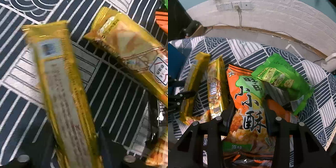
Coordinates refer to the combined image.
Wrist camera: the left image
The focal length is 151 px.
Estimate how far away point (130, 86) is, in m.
0.162
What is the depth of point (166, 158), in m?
0.116
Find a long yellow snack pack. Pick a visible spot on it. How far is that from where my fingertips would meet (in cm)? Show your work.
Where the fingertips would meet: at (75, 130), depth ≈ 13.1 cm
Long yellow snack pack: at (61, 92), depth ≈ 11.1 cm
Ahead = object depth − fingertip depth = 11.1 − 13.1 = -2.0 cm
Right of the fingertips ≈ -1.0 cm
Down from the fingertips ≈ -3.3 cm
Straight-line distance = √(ahead² + right² + down²) = √((-2.0)² + (-1.0)² + (-3.3)²) = 4.0 cm
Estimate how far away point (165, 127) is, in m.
0.129
